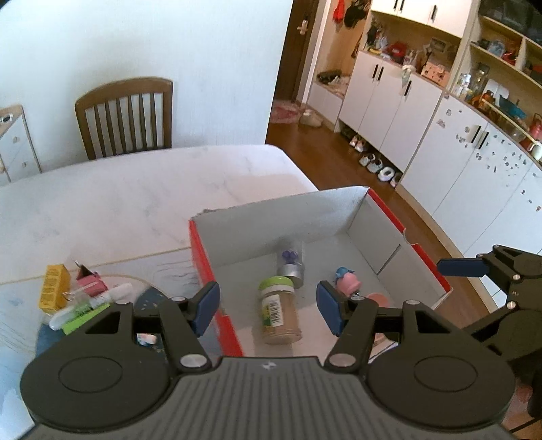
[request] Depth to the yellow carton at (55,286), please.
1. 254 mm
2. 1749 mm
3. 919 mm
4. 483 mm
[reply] 1
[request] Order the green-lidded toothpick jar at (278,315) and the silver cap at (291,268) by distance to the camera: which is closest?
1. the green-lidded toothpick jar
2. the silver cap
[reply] 1
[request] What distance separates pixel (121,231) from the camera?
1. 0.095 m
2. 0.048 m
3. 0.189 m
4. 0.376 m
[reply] 4
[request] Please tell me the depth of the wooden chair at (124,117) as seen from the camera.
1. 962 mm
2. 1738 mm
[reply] 1
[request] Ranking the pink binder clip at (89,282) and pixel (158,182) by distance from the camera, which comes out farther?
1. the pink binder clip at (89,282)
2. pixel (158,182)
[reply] 2
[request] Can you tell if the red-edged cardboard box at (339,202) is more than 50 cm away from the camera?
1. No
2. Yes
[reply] 1
